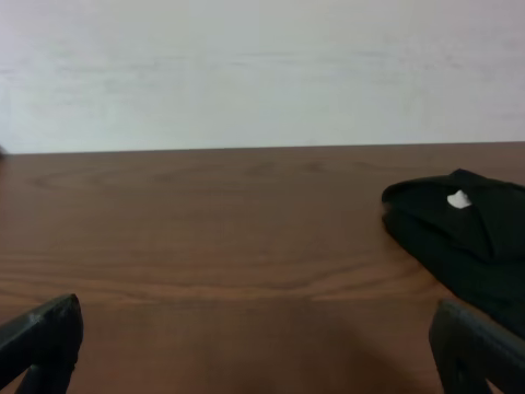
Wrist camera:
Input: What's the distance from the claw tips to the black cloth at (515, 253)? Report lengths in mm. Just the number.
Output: 286
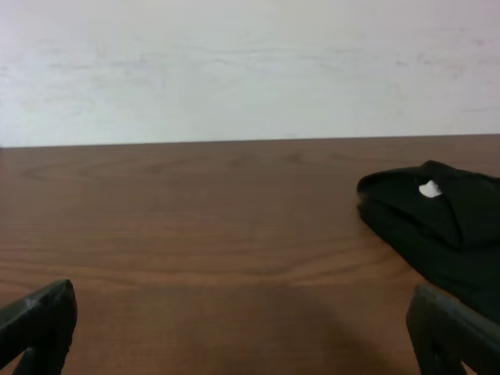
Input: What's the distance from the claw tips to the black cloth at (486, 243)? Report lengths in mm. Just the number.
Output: 289
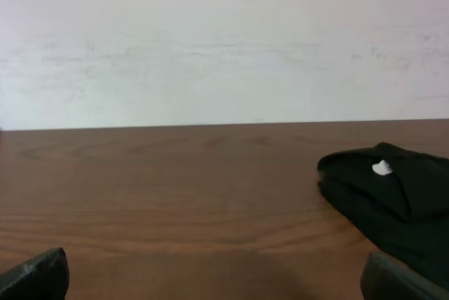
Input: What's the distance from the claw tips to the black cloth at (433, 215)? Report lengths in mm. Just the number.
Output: 290
